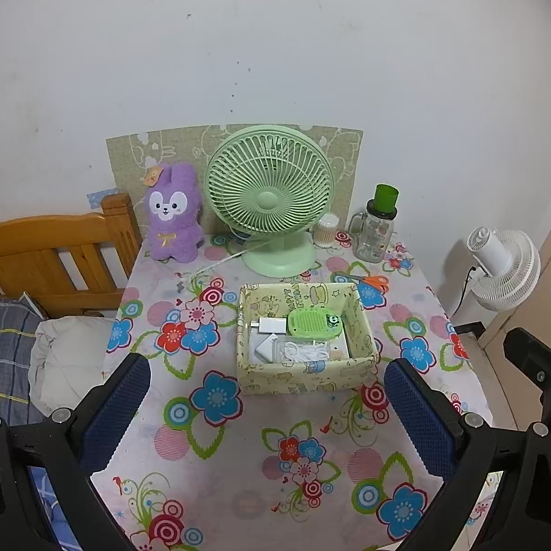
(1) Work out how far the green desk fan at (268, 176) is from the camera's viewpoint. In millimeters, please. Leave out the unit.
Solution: 416
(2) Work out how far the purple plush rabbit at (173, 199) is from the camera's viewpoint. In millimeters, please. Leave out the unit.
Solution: 583
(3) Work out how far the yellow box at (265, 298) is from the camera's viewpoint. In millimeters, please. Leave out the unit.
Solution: 478
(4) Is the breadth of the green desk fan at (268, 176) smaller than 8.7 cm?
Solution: No.
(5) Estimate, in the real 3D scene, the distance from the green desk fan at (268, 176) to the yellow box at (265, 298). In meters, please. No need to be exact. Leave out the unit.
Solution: 0.20
